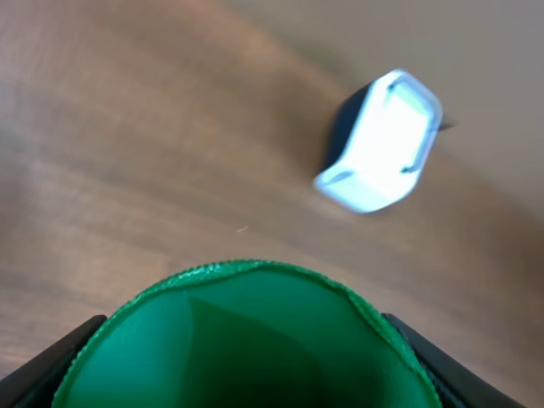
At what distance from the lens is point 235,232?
33.7 centimetres

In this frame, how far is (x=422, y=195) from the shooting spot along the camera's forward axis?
1.705 ft

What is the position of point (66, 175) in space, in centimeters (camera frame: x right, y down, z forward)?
(-15.6, -2.2, 26.8)

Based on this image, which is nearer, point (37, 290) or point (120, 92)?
point (37, 290)

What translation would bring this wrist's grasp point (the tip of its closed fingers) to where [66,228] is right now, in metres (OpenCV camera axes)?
(-0.143, -0.016, 0.164)

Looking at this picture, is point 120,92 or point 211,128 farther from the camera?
point 211,128

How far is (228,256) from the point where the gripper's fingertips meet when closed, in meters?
0.235

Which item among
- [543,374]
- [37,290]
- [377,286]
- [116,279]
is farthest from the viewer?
[543,374]

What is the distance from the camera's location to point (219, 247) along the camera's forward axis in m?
0.325

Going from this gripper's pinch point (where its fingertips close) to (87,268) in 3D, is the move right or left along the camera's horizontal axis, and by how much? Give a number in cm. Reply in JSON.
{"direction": "left", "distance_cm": 12.8}

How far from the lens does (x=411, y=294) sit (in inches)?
17.88

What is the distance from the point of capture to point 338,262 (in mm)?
400

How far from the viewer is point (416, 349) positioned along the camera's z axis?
0.246 ft

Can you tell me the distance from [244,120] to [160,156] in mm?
103

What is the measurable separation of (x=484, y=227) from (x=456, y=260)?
108 mm

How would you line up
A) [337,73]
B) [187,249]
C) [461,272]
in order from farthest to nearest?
[461,272] → [337,73] → [187,249]

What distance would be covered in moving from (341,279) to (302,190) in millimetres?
103

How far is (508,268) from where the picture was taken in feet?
1.970

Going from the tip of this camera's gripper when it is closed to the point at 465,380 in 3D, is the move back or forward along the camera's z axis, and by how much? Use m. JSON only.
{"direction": "back", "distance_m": 0.031}

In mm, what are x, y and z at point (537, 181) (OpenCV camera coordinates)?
(418, -35, 606)

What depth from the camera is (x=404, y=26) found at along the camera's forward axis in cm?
40.7

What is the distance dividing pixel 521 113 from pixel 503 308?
0.917 feet

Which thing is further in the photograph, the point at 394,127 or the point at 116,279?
the point at 394,127

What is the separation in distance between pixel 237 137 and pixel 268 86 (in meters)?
0.082

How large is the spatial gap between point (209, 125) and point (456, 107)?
339mm

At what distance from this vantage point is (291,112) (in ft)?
1.377

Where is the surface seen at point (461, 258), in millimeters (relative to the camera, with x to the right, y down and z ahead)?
(265, 77, 533)
